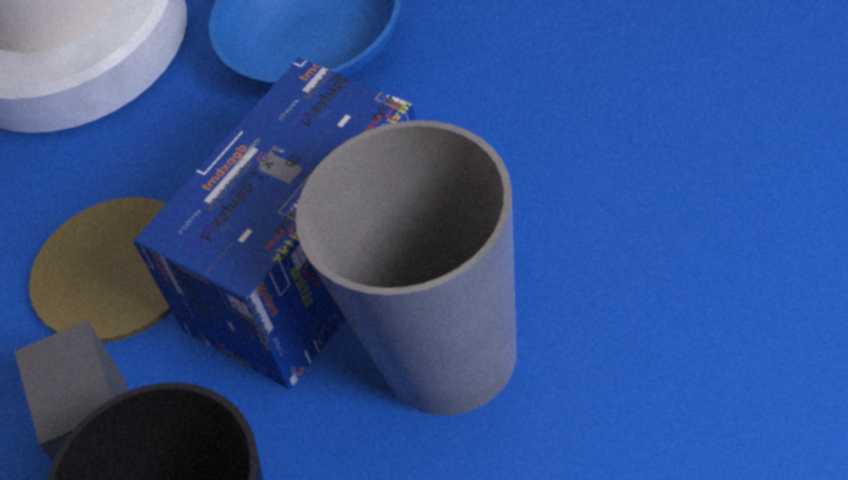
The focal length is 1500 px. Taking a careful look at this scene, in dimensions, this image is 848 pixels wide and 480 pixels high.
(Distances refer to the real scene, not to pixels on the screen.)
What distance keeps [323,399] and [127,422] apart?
0.101m

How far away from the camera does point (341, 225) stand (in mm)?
620

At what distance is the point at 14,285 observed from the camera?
2.432 ft

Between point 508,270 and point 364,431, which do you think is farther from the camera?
point 364,431

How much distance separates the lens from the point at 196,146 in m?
0.775

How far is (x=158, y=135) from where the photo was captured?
785mm

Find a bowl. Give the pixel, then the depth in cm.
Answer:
[299,32], 80.6 cm

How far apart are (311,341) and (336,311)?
0.74 inches

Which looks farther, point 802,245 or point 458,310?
point 802,245

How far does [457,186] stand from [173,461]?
164 mm

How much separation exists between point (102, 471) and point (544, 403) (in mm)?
188

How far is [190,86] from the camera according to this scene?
0.803 m

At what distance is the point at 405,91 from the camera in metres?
0.772

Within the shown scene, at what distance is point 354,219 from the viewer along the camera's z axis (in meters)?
0.627

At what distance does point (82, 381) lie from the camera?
0.638m

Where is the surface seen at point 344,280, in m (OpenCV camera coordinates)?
(-0.030, 0.015, 0.565)

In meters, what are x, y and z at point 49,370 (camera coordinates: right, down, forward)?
(-0.161, 0.056, 0.645)

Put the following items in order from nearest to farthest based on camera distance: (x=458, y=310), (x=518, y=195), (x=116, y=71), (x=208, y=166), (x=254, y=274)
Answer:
(x=458, y=310)
(x=254, y=274)
(x=208, y=166)
(x=518, y=195)
(x=116, y=71)

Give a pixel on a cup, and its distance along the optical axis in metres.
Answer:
(416,234), 0.650 metres
